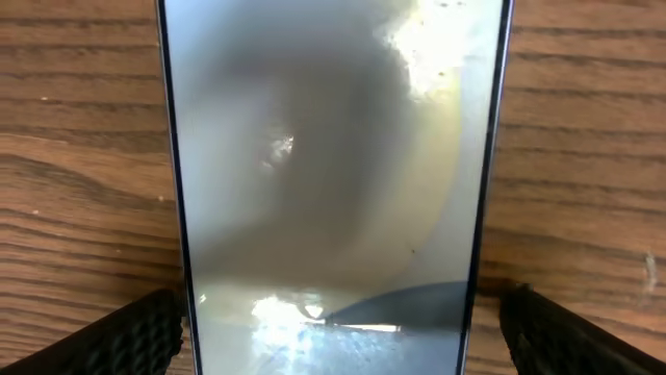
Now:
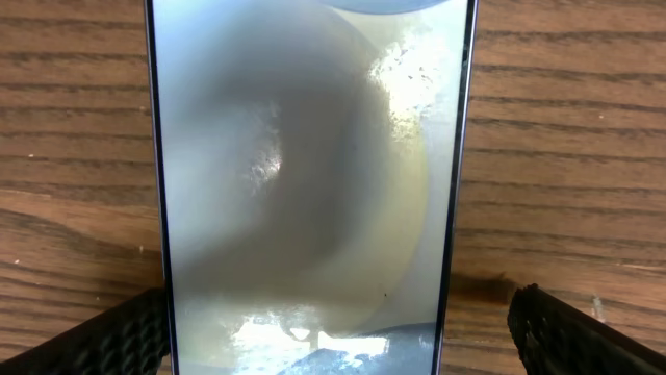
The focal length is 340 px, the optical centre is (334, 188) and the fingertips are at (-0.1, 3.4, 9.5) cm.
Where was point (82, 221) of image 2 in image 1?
[100, 169]
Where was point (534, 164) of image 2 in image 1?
[589, 105]
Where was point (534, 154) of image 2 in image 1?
[589, 95]
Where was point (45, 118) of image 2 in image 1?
[56, 57]
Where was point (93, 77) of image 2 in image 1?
[104, 10]
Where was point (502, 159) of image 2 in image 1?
[552, 101]
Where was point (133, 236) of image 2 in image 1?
[152, 186]
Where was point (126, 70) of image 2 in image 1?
[140, 1]
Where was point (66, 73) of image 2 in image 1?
[75, 6]
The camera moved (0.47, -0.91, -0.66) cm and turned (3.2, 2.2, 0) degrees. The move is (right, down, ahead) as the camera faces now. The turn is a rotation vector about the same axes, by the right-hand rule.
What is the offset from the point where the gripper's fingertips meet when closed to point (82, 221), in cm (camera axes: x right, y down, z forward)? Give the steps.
Match in image 1: (100, 169)
Lens distortion: small
Corrected for the turn = (100, 169) rotated by (-3.2, -2.2, 0) degrees = (81, 188)
Disparity in y = 188 - 221 = -33 px
Pixels from centre = 188 - 188 = 0 px
Depth = (focal length * move down - pixels from centre * move ahead) / disparity = (340 * (-0.91) - 0 * (-0.66)) / (-33) = (-309.4 - 0) / (-33) = -309.4 / (-33) = 9.4 cm
Right of the camera = (x - centre x) * depth / focal length = (82 - 334) * 9.4 / 340 = -7.0 cm
Down from the camera = (y - centre y) * depth / focal length = (221 - 188) * 9.4 / 340 = 0.9 cm
From the fingertips = (right, down, depth) - fingertips = (-7.0, 0.9, 9.4) - (-0.1, 3.4, 9.5) = (-6.9, -2.5, -0.1) cm
Would closing now pinch that exact spot? no
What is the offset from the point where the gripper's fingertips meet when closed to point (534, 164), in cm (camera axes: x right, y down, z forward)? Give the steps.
Match in image 1: (589, 105)
Lens distortion: small
Corrected for the turn = (589, 105) rotated by (-3.2, -2.2, 0) degrees = (566, 127)
Disparity in y = 127 - 164 = -37 px
Pixels from centre = 127 - 188 = -61 px
Depth = (focal length * move down - pixels from centre * move ahead) / disparity = (340 * (-0.91) - (-61) * (-0.66)) / (-37) = (-309.4 - 40.26) / (-37) = -349.66 / (-37) = 9.5 cm
Right of the camera = (x - centre x) * depth / focal length = (534 - 334) * 9.5 / 340 = 5.6 cm
Down from the camera = (y - centre y) * depth / focal length = (164 - 188) * 9.5 / 340 = -0.7 cm
From the fingertips = (right, down, depth) - fingertips = (5.6, -0.7, 9.5) - (-0.1, 3.4, 9.5) = (5.7, -4.1, 0.0) cm
Would closing now pinch that exact spot? no
